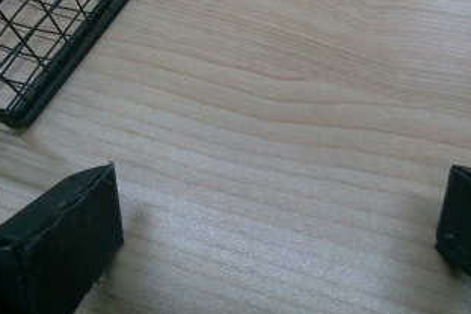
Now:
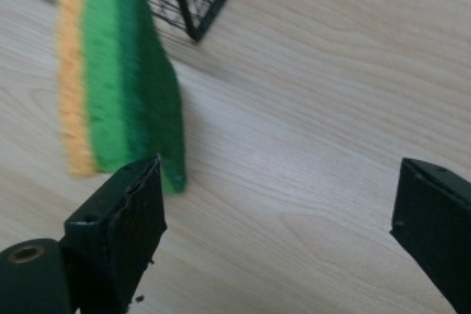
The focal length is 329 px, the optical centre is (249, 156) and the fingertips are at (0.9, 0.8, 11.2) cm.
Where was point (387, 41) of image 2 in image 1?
[376, 88]
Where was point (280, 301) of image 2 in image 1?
out of view
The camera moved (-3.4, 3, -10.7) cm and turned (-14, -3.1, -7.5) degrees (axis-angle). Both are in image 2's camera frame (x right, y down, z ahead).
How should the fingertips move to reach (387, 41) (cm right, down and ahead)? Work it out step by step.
Match in image 1: (376, 88)
Lens distortion: small
Without the rotation = (376, 88) rotated by (14, 3.1, 7.5) degrees = (423, 16)
Disparity in x = 423 - 387 = 36 px
Pixels from centre = 423 - 249 = 174 px
Depth = (focal length · move right - pixels from centre · move ahead) / disparity = (329 · (-3.4) - 174 · (-10.7)) / 36 = (-1118.6 - (-1861.8)) / 36 = 743.2 / 36 = 20.6 cm
Right of the camera = (x - centre x) · depth / focal length = (387 - 249) · 20.6 / 329 = 8.6 cm
Down from the camera = (y - centre y) · depth / focal length = (41 - 156) · 20.6 / 329 = -7.2 cm
From the fingertips = (right, down, depth) - fingertips = (8.6, -7.2, 20.6) - (0.9, 0.8, 11.2) = (7.7, -8.0, 9.4) cm
Between the fingers? no
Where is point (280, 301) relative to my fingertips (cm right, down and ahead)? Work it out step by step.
Match in image 1: out of view, so can't triangulate
Estimated depth ≈ 18.2 cm
Right of the camera = (x - centre x) · depth / focal length = (280 - 249) · 18.2 / 329 = 1.7 cm
Down from the camera = (y - centre y) · depth / focal length = (301 - 156) · 18.2 / 329 = 8.0 cm
From the fingertips = (right, down, depth) - fingertips = (1.7, 8.0, 18.2) - (0.9, 0.8, 11.2) = (0.8, 7.2, 7.0) cm
Between the fingers? no
